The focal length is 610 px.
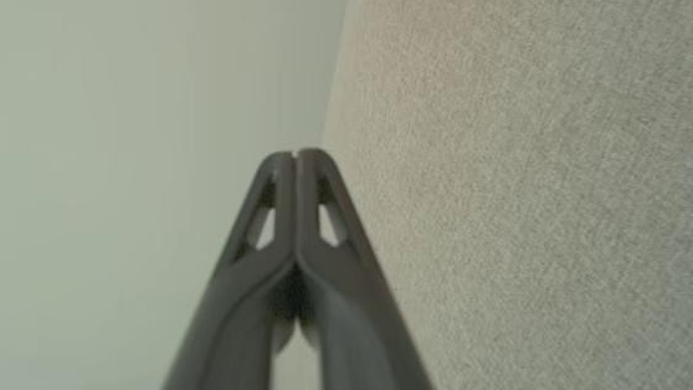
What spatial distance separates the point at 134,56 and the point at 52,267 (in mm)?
323

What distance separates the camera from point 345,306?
0.076 meters

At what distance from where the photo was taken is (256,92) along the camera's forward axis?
0.721m

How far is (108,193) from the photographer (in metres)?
0.750

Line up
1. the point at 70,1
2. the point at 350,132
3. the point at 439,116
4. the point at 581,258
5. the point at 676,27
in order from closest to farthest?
1. the point at 676,27
2. the point at 581,258
3. the point at 439,116
4. the point at 350,132
5. the point at 70,1

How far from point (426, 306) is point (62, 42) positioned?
1.616 feet

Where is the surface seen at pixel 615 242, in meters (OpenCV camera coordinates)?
(0.082, 0.014, 0.200)

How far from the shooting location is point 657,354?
0.190 m

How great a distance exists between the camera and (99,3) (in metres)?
0.596

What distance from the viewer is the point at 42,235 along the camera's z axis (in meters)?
0.750

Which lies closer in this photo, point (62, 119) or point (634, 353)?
point (634, 353)

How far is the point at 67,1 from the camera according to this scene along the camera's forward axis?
585 mm

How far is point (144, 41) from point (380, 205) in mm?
393

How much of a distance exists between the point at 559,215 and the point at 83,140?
61.5 centimetres

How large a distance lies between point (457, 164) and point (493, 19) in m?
0.069

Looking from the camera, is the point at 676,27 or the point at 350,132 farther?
the point at 350,132

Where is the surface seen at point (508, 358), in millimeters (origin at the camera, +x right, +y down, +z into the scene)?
(63, 63, 258)

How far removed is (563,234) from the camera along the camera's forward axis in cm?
22.2

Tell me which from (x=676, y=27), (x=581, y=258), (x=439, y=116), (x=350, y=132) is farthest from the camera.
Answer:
(x=350, y=132)

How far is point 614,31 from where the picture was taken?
19.5 cm

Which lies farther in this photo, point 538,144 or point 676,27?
point 538,144

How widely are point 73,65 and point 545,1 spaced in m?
0.550

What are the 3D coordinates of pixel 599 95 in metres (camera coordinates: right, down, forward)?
(0.081, -0.033, 0.203)
